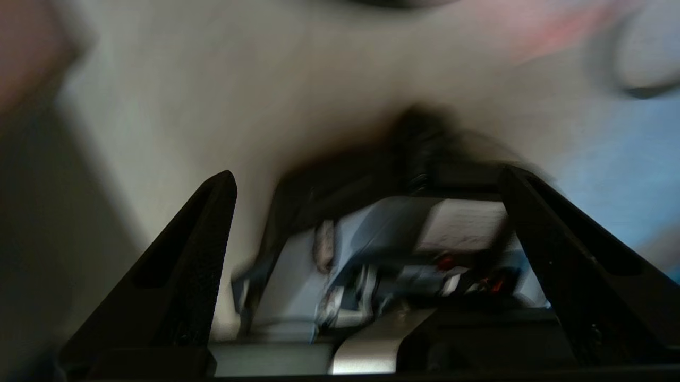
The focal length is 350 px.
From where this photo was taken, how far away is the spot at (486, 104)? Measure in centimetres. -> 61.8 cm
Is the spot at (259, 172) more in the foreground than the spot at (355, 246)? True or false? -> False
Tell me the distance from the viewpoint to the spot at (264, 20). Measure in centimetres. -> 46.3 cm
What's the depth to the spot at (558, 23)? Measure in centimetres. -> 54.5 cm
